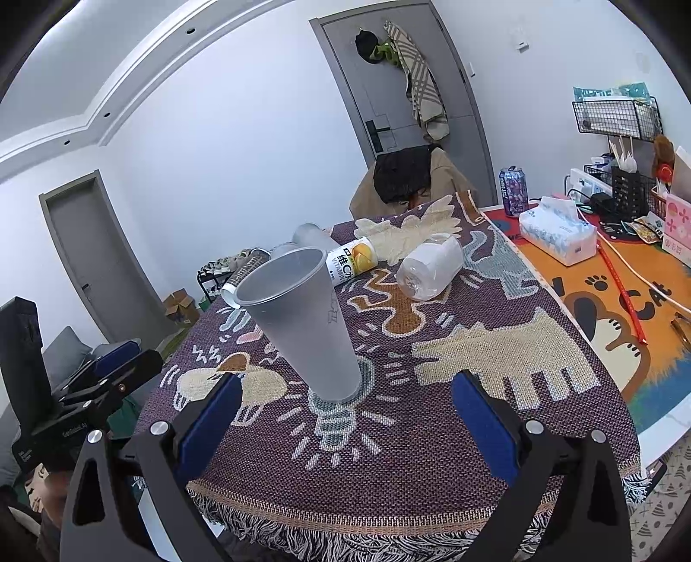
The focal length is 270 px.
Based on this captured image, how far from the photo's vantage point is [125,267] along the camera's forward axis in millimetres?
2066

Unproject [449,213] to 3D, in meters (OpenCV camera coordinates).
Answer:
(0.252, -0.201, 0.587)

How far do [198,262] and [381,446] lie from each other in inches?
99.95

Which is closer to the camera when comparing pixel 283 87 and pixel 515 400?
pixel 515 400

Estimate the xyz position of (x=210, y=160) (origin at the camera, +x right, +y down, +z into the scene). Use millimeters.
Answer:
(-1086, -1094, 1728)

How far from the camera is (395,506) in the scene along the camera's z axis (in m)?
0.157

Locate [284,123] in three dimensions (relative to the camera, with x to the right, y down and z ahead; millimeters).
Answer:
(-432, -1231, 1571)

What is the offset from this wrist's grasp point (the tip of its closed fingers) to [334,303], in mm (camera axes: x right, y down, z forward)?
(-10, -30, 93)

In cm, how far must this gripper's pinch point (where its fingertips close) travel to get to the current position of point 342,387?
14.2

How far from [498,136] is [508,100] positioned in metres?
0.341

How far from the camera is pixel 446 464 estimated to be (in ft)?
0.571

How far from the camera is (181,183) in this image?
1.828 meters

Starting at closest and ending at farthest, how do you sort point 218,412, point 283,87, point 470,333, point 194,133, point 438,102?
1. point 218,412
2. point 470,333
3. point 438,102
4. point 283,87
5. point 194,133

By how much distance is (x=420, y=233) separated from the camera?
0.579 metres

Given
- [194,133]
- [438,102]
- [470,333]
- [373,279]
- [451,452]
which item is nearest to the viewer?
[451,452]

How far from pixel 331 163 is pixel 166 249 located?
1.817 meters

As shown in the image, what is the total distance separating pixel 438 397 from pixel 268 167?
6.471 feet

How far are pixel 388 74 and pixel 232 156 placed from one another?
51.17 inches

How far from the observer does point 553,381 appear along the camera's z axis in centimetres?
18.5

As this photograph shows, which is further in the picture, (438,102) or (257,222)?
(257,222)

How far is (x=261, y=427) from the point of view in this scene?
0.269 metres

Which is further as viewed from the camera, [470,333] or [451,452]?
[470,333]

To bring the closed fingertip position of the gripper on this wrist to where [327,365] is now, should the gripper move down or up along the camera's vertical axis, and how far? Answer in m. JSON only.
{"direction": "down", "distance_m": 0.026}

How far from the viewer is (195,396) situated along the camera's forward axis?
13.61 inches

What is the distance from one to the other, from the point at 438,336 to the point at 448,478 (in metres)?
0.171

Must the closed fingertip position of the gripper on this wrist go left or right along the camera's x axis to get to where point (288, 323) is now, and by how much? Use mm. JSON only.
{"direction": "left", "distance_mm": 45}

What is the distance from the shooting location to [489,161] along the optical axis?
152.2 cm
